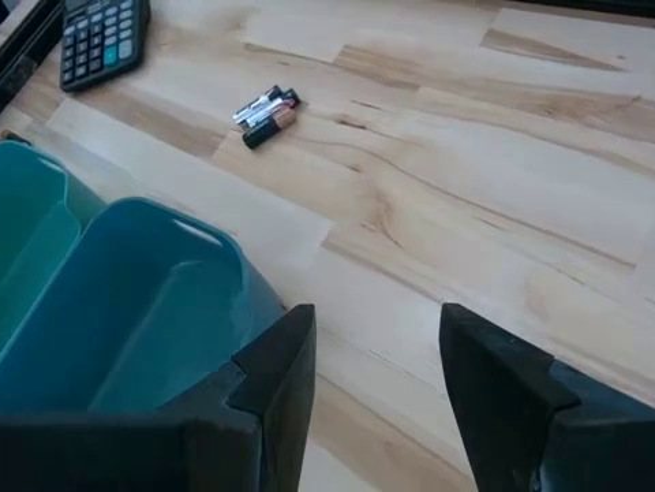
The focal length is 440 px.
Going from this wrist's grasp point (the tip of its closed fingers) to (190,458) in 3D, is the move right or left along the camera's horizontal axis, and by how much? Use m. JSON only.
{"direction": "left", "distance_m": 0.024}

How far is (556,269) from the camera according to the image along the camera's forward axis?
0.860 feet

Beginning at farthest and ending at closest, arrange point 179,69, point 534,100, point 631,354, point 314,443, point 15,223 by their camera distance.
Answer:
point 179,69 → point 15,223 → point 534,100 → point 314,443 → point 631,354

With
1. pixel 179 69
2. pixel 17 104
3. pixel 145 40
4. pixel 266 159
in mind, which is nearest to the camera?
pixel 266 159

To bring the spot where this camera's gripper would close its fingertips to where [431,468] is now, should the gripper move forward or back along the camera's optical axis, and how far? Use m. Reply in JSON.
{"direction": "forward", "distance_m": 0.134}

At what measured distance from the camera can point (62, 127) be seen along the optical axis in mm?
535

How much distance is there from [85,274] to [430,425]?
0.249 meters

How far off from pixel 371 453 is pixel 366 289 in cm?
10.2

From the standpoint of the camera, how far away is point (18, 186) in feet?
1.368

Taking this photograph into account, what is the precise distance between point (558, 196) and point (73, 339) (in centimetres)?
34.3

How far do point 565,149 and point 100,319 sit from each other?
1.137 feet

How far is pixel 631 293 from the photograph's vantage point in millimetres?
242

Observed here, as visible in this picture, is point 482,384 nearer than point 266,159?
Yes

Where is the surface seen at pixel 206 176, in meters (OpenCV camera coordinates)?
(-0.109, -0.062, 0.406)

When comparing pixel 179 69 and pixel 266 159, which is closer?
pixel 266 159

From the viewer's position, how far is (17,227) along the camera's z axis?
42.7 cm

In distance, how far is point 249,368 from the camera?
73 millimetres

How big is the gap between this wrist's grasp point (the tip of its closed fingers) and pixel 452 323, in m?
0.022

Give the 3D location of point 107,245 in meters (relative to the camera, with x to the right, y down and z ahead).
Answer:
(-0.156, 0.000, 0.316)

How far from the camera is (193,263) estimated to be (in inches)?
14.00

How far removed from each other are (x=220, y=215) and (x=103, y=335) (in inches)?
5.11

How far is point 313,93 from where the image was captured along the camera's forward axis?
39.9 cm

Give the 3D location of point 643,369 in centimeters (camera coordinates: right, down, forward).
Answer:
(16.4, 6.4, 22.6)

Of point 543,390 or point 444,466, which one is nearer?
point 543,390

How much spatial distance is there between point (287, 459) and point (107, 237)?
28.4 centimetres

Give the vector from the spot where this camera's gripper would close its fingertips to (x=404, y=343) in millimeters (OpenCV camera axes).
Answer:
(36, 41, 168)

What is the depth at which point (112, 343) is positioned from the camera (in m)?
0.341
